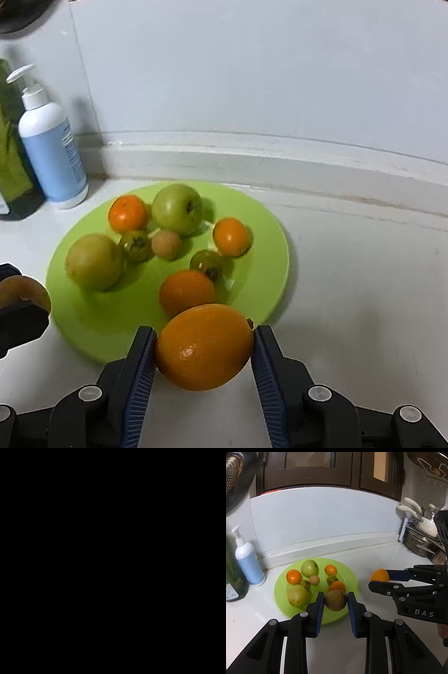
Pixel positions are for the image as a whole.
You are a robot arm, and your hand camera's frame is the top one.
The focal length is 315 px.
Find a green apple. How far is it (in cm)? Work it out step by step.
Position in the image: (177, 208)
Endpoints: (154, 198), (203, 218)
Size in the image = √((203 - 154)² + (218 - 198)²) = 53 px
Physical size ≈ 4.9 cm
Distance from the camera = focal length × physical size / size in the image = 315 × 4.9 / 53 = 29.1 cm
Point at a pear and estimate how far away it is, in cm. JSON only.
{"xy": [92, 262], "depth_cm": 24.1}
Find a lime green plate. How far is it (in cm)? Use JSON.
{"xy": [270, 266], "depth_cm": 25.5}
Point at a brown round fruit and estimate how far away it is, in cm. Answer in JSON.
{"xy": [22, 292], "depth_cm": 12.1}
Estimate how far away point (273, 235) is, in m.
0.277
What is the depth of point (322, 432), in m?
0.063
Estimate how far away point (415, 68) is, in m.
0.220
